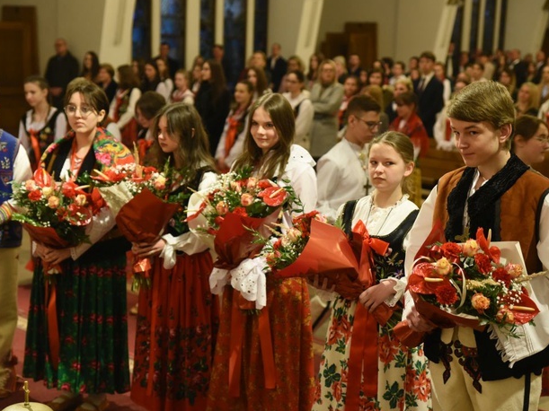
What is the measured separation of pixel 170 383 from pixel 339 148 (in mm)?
1702

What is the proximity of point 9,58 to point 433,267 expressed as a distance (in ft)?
42.9

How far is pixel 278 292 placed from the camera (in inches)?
141

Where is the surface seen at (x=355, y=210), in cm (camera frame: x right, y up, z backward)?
(31, -2, -337)

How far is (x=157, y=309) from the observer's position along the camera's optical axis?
385cm

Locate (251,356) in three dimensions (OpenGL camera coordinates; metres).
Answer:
(-0.10, -0.63, -3.60)

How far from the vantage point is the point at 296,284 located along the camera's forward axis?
11.8ft

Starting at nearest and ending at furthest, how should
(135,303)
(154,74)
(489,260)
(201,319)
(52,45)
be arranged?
(489,260) < (201,319) < (135,303) < (154,74) < (52,45)

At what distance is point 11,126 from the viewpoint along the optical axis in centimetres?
1441

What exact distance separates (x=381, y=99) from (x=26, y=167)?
4654mm

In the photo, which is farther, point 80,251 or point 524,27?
point 524,27

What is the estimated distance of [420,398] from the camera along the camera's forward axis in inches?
123

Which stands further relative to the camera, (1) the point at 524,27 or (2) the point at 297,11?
(1) the point at 524,27

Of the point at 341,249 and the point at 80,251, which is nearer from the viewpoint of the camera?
the point at 341,249

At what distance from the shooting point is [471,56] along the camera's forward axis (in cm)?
2237

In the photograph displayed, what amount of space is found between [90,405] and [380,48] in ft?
56.9

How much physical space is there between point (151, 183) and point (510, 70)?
47.3 feet

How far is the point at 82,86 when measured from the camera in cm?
403

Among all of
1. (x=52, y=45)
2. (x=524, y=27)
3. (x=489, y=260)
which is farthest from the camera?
(x=524, y=27)

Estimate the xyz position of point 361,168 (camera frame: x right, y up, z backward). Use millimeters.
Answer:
(483, 207, -4838)

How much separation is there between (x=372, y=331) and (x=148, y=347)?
4.04 ft

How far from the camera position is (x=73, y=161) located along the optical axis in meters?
4.08

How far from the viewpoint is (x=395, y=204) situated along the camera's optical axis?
3.30 metres
